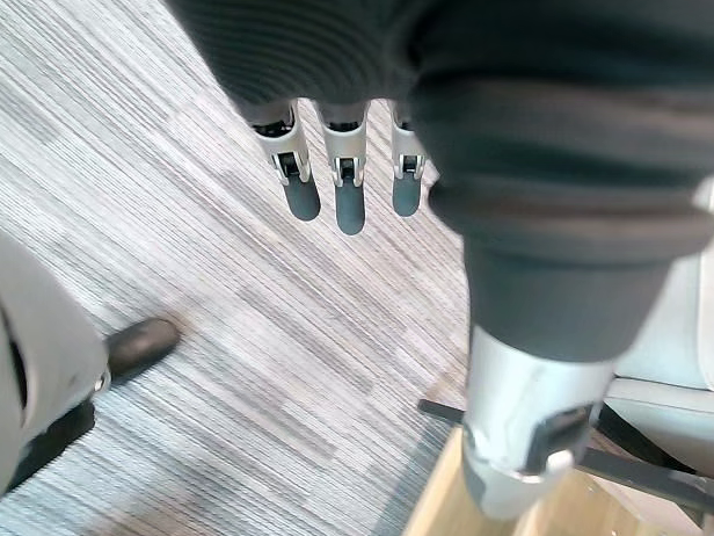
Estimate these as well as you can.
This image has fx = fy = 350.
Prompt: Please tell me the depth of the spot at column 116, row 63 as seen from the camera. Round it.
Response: approx. 21 inches

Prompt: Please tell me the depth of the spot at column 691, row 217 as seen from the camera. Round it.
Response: approx. 2 inches

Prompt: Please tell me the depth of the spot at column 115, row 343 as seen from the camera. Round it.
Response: approx. 18 inches

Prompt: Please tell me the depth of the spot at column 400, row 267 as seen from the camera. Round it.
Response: approx. 27 inches

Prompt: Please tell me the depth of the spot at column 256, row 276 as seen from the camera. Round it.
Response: approx. 23 inches

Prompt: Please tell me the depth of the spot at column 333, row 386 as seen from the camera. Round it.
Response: approx. 24 inches

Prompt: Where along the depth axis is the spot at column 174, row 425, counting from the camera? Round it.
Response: approx. 20 inches

